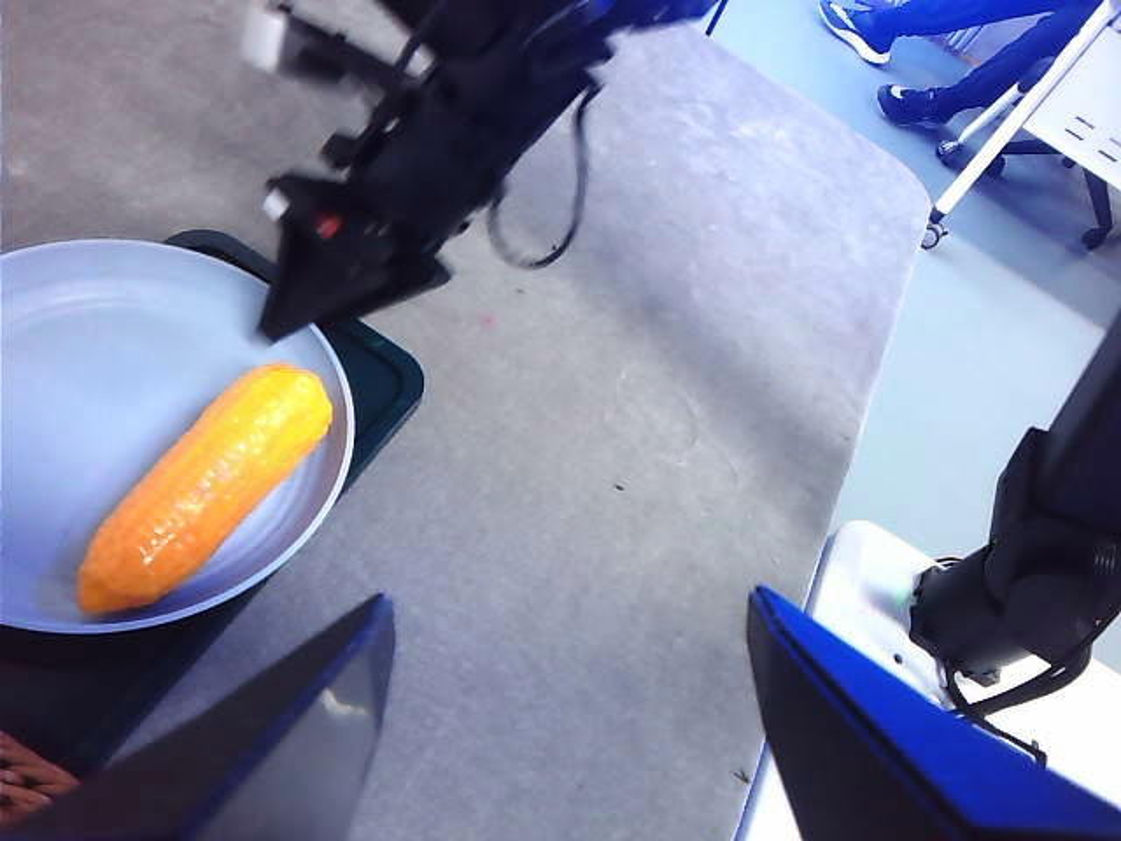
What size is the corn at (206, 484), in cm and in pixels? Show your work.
Real size ≈ 14.2 cm
Edges: (85, 611), (313, 373)
Size in the image = sqrt((313 - 85)^2 + (611 - 373)^2) = 330 px
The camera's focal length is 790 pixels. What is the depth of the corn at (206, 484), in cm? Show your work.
Distance = focal length * real size / size in the image = 790 * 14.2 / 330 = 34.0 cm
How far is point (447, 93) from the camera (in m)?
0.324
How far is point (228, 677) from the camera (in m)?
0.346
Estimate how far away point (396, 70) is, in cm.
33.2
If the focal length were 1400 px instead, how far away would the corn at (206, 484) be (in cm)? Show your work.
Distance = focal length * real size / size in the image = 1400 * 14.2 / 330 = 60.2 cm
